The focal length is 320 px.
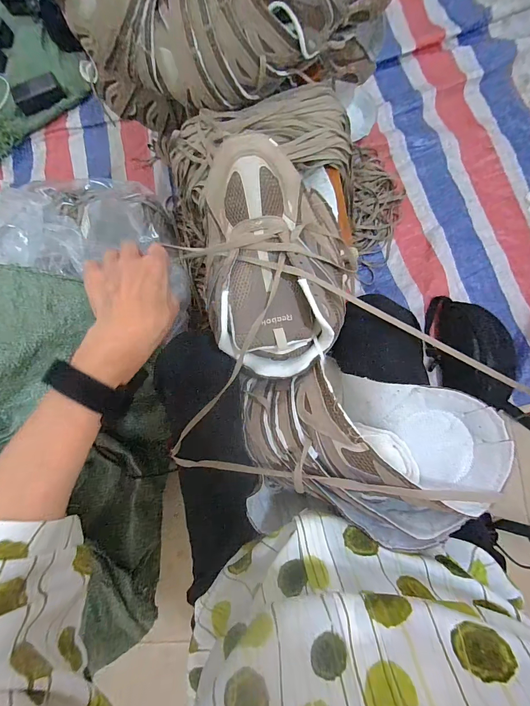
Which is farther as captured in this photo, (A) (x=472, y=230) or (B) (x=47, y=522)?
(A) (x=472, y=230)

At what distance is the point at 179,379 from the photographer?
1.963 ft

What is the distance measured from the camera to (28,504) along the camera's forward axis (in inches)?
8.30

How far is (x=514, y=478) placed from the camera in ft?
2.43

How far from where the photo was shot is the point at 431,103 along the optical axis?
781mm

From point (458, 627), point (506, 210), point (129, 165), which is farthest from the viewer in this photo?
point (129, 165)

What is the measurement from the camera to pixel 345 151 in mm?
495

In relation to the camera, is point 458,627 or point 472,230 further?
point 472,230

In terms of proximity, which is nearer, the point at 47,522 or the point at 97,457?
the point at 47,522

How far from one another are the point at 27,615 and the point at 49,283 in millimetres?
384

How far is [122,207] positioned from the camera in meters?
0.69

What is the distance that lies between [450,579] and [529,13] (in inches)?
48.56

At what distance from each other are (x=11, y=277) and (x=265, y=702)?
0.51 meters

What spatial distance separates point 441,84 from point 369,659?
1.15 m

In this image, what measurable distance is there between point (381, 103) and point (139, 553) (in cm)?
111.9

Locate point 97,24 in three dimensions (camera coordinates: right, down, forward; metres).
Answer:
(-0.218, -0.430, 0.416)

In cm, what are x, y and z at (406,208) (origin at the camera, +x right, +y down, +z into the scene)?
(35.2, -35.9, 79.2)

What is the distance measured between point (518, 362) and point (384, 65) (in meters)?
0.82

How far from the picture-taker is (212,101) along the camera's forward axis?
0.47m

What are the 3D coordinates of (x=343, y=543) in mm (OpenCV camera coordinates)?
(76, 184, 308)

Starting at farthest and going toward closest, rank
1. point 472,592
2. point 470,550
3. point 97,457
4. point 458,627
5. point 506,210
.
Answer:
point 506,210 → point 97,457 → point 470,550 → point 472,592 → point 458,627

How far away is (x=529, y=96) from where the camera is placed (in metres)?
0.79

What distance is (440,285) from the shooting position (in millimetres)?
760
